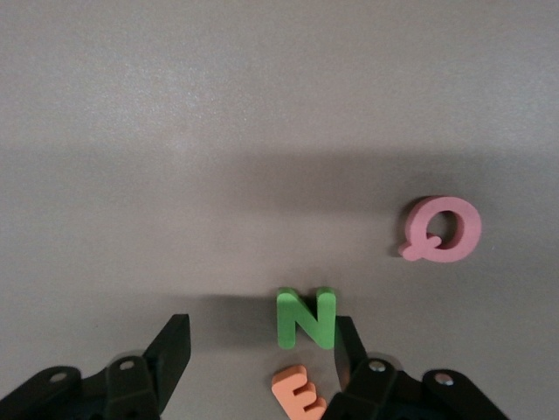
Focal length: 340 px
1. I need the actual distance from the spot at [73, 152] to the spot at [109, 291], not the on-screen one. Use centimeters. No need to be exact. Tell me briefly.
~7 centimetres
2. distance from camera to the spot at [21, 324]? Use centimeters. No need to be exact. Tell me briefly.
Approximately 19 centimetres.
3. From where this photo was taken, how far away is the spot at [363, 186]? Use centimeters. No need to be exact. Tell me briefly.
Looks like 16 centimetres.
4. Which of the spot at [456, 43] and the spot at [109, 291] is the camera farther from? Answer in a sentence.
That would be the spot at [109, 291].
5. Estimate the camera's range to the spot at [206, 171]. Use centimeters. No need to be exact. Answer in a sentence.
The spot at [206, 171] sits about 16 centimetres away.
